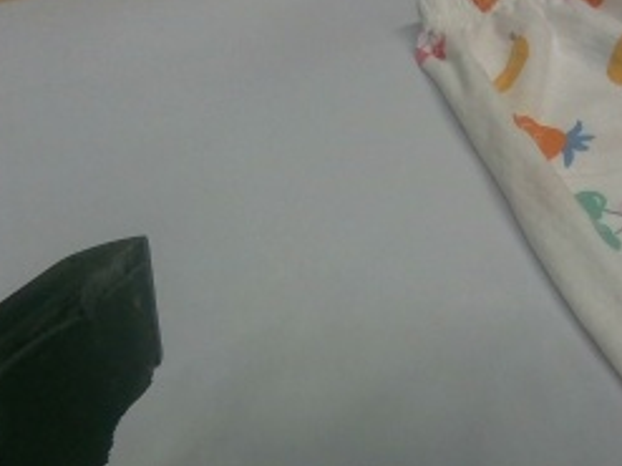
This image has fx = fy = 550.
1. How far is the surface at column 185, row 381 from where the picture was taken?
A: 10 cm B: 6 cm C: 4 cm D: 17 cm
D
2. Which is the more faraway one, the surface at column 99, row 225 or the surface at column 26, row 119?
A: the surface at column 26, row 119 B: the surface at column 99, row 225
A
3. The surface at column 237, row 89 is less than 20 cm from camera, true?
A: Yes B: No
B
